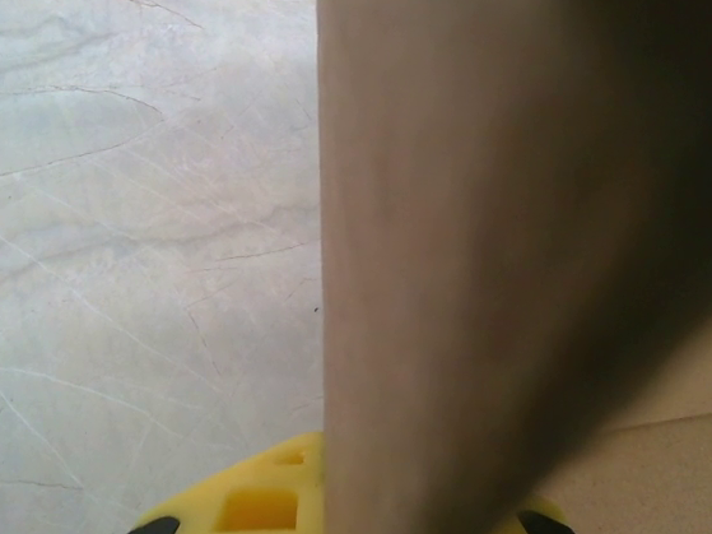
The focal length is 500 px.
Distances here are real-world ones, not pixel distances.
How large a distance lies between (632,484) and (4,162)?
252 mm

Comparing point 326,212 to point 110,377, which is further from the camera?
point 326,212

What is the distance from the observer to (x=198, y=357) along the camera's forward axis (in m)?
0.163

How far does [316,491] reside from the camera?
0.067m

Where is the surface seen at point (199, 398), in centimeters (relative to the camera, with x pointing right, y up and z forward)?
(-5.0, -4.2, 15.7)

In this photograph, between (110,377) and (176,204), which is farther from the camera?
(176,204)

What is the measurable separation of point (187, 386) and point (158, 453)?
0.070ft

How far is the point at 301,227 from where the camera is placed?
18.8cm

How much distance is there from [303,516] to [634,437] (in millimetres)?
137

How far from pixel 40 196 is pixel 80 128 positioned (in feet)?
0.117

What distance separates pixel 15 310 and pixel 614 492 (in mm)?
202

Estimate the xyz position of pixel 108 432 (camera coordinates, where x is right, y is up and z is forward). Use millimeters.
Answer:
(-76, -51, 150)

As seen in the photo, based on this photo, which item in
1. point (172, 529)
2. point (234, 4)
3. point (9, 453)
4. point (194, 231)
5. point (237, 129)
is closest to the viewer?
point (172, 529)

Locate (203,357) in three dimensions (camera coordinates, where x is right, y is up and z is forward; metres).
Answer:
(-0.050, -0.030, 0.163)

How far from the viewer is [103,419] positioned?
15.2cm

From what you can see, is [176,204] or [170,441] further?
[176,204]

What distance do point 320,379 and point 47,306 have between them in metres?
0.097

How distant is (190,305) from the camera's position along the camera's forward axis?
0.171 m

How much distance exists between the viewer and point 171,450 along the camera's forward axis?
149 mm

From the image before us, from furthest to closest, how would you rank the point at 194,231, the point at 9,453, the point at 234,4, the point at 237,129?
the point at 234,4, the point at 237,129, the point at 194,231, the point at 9,453

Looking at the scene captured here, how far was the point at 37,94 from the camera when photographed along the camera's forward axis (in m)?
0.211

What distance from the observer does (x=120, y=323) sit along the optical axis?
0.546ft

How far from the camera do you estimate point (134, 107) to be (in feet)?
0.690
